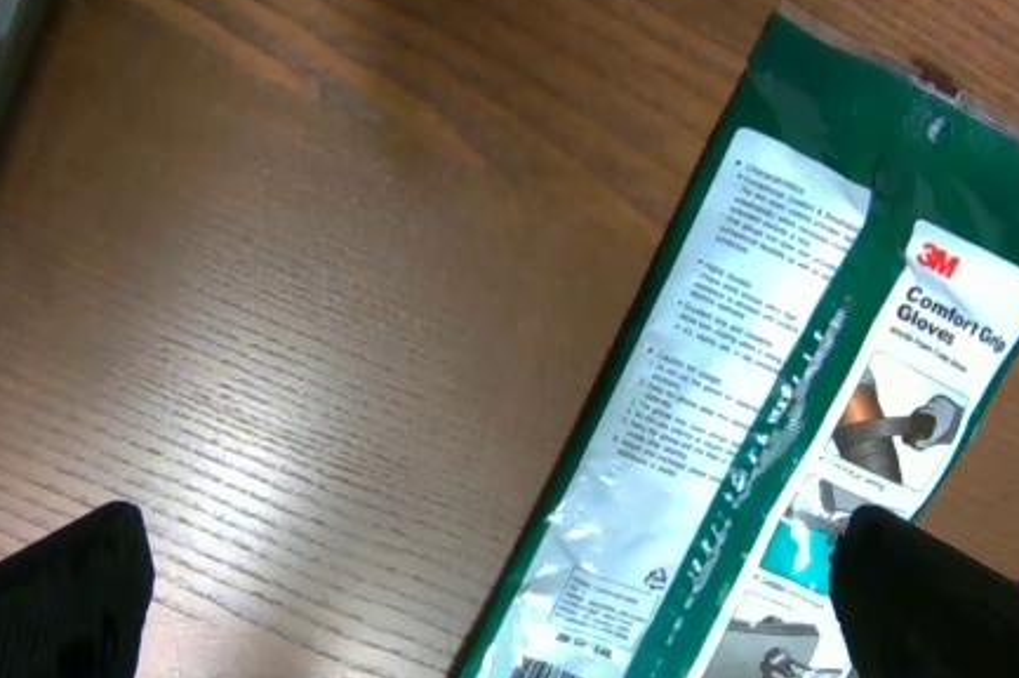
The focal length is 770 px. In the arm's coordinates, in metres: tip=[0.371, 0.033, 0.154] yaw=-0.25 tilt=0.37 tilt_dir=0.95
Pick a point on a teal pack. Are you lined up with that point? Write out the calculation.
Teal pack: pixel (881, 227)
Going straight down, the gripper lands at: (416, 325)
Offset right in the image ≈ 0.154 m
Offset up in the image ≈ 0.034 m
Image right, in the arm's axes = (cos(yaw), sin(yaw)) = (cos(-0.25), sin(-0.25)) = (0.969, -0.247)
Image up, in the arm's axes = (-sin(yaw), cos(yaw)) = (0.247, 0.969)
Move = offset right × image right + offset up × image up = 0.154 × (0.969, -0.247) + 0.034 × (0.247, 0.969) = (0.158, -0.005) m
Goal = tip + move = (0.371, 0.033) + (0.158, -0.005) = (0.529, 0.028) m
Length of the move = √(0.158² + (-0.005)²) = 0.158 m
Lined up (within 0.02 m)? 0.158 ≥ 0.02, so no
